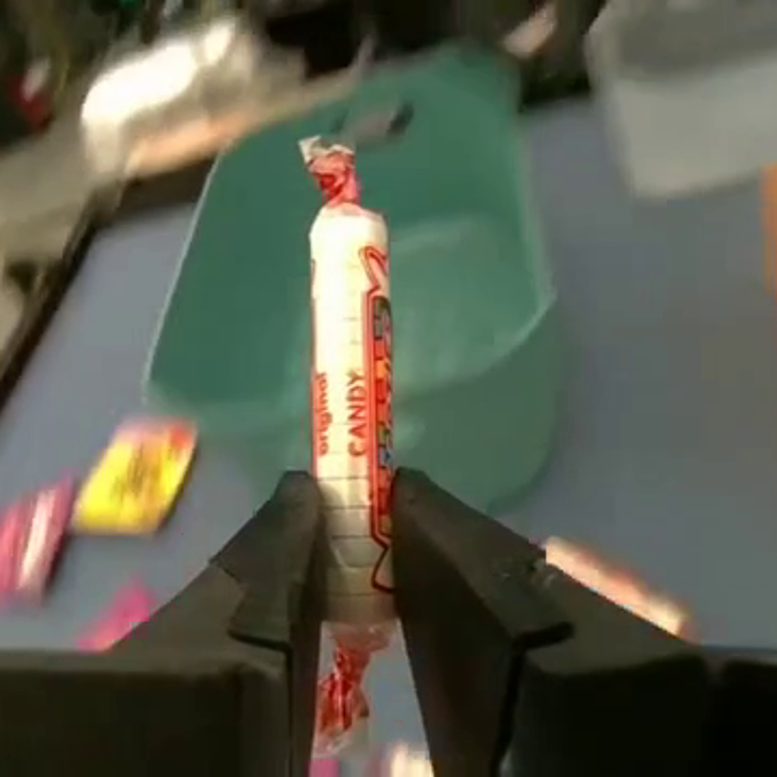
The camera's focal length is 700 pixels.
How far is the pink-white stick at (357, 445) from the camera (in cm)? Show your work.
True size ~ 1.2 cm
Edges: (314, 447), (392, 445)
Size in the image = sqrt((392 - 314)**2 + (447 - 445)**2) = 78 px
Depth = focal length * true size / size in the image = 700 * 1.2 / 78 = 10.8 cm
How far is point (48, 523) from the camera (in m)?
0.465
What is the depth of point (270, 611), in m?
0.063
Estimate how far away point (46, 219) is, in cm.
335.8
